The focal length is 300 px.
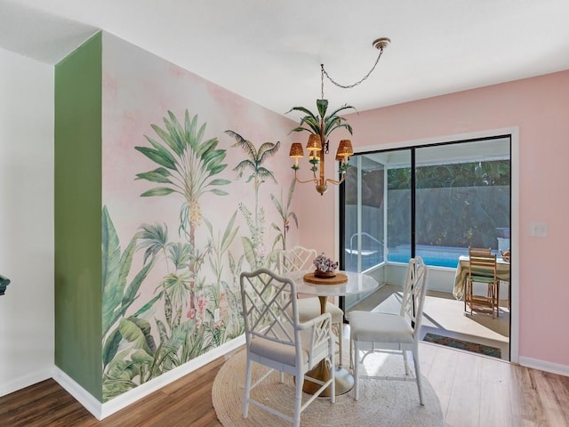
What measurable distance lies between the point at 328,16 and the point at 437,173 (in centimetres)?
213

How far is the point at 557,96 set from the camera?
102 inches

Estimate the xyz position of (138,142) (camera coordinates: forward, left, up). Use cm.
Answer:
(222, 108, 52)

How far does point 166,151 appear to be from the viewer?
94.7 inches

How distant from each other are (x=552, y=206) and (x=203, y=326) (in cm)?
326

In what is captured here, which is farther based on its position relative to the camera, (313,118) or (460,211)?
(460,211)

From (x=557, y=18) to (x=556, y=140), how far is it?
112 centimetres

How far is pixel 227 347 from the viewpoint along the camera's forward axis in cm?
297

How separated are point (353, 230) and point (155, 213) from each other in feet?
8.14

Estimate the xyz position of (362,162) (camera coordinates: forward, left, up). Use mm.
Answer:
(3814, -989, 650)

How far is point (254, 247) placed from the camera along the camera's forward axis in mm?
3346

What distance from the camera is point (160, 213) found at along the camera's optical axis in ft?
7.75

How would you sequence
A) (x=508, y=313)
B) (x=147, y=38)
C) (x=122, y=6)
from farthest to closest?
(x=508, y=313), (x=147, y=38), (x=122, y=6)

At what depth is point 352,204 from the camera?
3.92 m

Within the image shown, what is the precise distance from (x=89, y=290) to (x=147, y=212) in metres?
0.67

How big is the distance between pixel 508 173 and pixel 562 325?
1.41 metres

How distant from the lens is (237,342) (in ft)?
10.2

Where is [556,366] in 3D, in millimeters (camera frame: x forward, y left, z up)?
(2578, -2342, -1310)

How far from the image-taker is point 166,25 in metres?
1.99

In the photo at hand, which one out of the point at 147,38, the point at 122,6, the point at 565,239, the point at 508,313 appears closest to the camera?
the point at 122,6

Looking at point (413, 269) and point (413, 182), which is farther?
point (413, 182)

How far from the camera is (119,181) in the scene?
2105 millimetres

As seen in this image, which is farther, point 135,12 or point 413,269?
point 413,269
